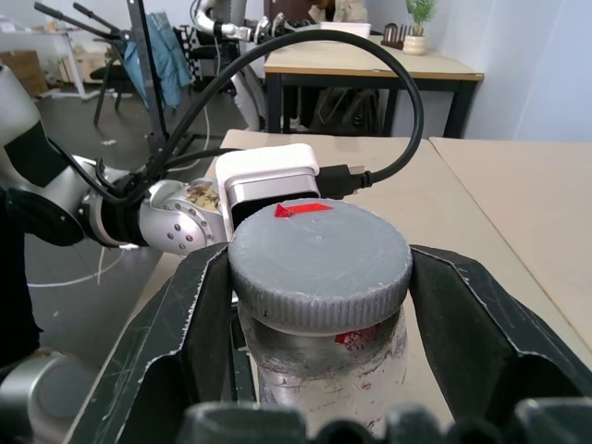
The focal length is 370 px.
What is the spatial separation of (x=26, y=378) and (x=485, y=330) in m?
0.422

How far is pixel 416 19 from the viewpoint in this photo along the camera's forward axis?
1.307 m

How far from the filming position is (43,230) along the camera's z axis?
11.73 inches

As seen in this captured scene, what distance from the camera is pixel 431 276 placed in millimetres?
86

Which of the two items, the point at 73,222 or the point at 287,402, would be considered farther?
the point at 73,222

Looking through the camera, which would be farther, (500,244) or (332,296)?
(500,244)

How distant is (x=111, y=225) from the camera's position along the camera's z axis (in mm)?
293

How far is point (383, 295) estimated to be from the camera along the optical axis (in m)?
0.084

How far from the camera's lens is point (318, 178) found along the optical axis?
0.177m

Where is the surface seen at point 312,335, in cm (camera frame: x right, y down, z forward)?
(0.5, 2.7, 8.5)

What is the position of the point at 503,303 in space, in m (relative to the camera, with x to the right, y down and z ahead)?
(0.039, 0.015, 0.066)

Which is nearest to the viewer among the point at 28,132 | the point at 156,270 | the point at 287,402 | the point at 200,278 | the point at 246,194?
the point at 200,278

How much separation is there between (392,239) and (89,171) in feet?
0.890

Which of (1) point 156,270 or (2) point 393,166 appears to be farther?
(1) point 156,270

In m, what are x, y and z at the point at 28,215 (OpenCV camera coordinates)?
(-0.210, -0.004, 0.287)

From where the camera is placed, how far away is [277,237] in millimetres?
99

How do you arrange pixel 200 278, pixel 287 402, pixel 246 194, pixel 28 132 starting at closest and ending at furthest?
pixel 200 278, pixel 287 402, pixel 246 194, pixel 28 132

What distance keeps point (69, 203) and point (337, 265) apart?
27.4 centimetres

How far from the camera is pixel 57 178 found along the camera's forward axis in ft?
0.941

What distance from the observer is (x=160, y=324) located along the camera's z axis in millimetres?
64

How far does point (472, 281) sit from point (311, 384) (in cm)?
5.0

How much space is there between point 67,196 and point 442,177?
50.1cm

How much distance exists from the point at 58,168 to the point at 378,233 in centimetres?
28.2
